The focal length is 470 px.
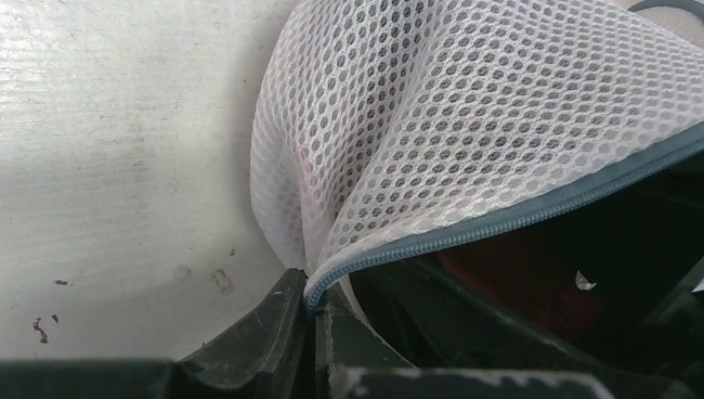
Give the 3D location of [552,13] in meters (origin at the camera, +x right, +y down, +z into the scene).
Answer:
(0.056, -0.052, 0.136)

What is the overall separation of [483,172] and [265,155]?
0.070 m

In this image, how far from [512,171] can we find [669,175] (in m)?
0.056

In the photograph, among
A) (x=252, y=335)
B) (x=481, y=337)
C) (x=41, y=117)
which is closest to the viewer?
(x=252, y=335)

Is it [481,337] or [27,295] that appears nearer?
[481,337]

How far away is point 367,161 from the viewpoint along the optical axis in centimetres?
13.7

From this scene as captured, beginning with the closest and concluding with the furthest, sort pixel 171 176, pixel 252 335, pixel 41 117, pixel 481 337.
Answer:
1. pixel 252 335
2. pixel 481 337
3. pixel 41 117
4. pixel 171 176

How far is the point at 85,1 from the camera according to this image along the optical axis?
141 millimetres

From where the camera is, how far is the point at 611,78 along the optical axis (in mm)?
126

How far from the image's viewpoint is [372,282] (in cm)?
14.5

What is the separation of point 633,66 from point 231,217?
0.452 feet

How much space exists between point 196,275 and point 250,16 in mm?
99

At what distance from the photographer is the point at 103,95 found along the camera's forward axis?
0.481 feet

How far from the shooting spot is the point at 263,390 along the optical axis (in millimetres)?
60

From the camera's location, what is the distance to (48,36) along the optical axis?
0.445 ft

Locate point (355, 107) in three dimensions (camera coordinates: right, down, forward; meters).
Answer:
(0.001, -0.026, 0.137)

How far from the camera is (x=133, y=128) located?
0.503 feet

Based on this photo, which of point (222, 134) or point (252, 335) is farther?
point (222, 134)

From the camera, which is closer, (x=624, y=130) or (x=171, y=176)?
(x=624, y=130)

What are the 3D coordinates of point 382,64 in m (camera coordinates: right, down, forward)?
(0.009, -0.039, 0.138)

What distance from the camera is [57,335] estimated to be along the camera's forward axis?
0.143m

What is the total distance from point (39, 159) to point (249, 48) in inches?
3.26

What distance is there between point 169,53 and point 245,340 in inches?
4.49
